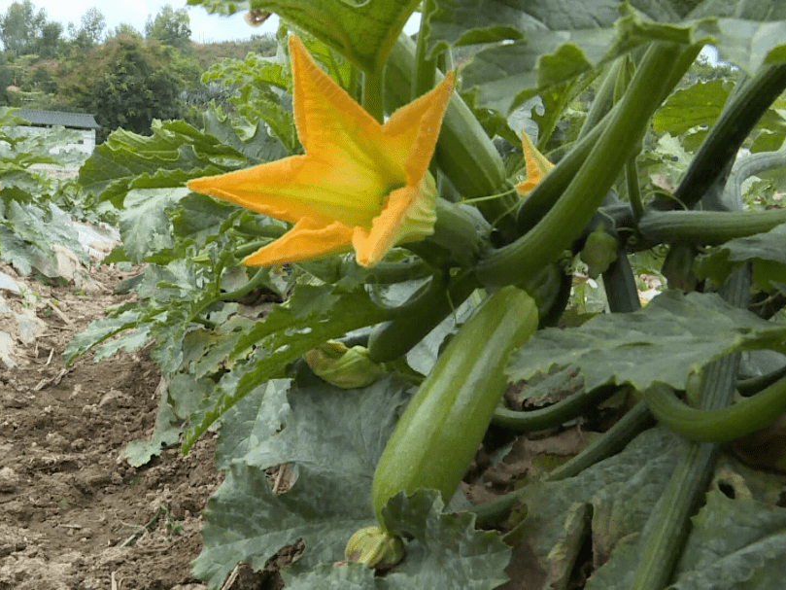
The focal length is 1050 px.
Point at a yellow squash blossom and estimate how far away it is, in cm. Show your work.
Position in the image: (342, 174)
Edges: (190, 189), (438, 130)
Span in the image = sqrt((438 - 190)^2 + (189 - 130)^2) = 255 px
True span: about 15.5 cm
Distance from the camera = focal length * true span / span in the image = 1050 * 15.5 / 255 = 63.8 cm
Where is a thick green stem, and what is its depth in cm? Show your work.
Position in the image: (587, 176)
Edges: (507, 284), (679, 47)
Span in the image = sqrt((679 - 507)^2 + (284 - 47)^2) = 293 px
True span: about 19.3 cm
Distance from the camera = focal length * true span / span in the image = 1050 * 19.3 / 293 = 69.2 cm
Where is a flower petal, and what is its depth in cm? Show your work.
Position in the image: (295, 191)
Edges: (190, 181), (379, 199)
Span in the image = sqrt((379 - 190)^2 + (199 - 181)^2) = 190 px
True span: about 11.7 cm
Distance from the camera = focal length * true span / span in the image = 1050 * 11.7 / 190 = 64.7 cm
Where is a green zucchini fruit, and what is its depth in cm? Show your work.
Position in the image: (455, 402)
Edges: (379, 524), (522, 291)
Span in the image = sqrt((522 - 379)^2 + (524 - 291)^2) = 273 px
True span: about 19.2 cm
Distance from the camera = focal length * true span / span in the image = 1050 * 19.2 / 273 = 73.8 cm
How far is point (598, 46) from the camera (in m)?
0.541
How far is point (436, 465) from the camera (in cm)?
72.0
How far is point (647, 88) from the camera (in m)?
0.648
